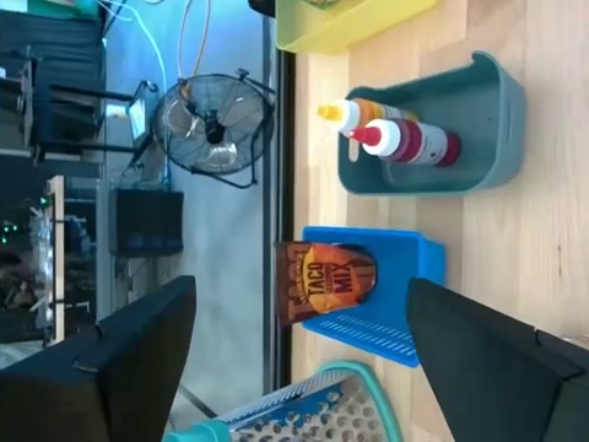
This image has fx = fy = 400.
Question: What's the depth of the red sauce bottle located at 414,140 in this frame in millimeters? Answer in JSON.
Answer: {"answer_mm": 322}

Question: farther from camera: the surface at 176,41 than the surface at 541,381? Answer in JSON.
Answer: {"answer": true}

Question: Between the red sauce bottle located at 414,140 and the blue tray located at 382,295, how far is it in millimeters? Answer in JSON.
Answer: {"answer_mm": 180}

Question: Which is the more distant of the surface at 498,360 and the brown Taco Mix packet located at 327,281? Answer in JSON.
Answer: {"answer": "brown Taco Mix packet located at 327,281"}

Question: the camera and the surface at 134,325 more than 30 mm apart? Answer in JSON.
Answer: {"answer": true}

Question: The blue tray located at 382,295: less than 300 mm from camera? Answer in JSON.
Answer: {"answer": false}

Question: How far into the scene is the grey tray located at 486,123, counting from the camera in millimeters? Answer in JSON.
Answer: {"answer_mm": 346}

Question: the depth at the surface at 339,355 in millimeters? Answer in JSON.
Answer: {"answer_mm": 485}

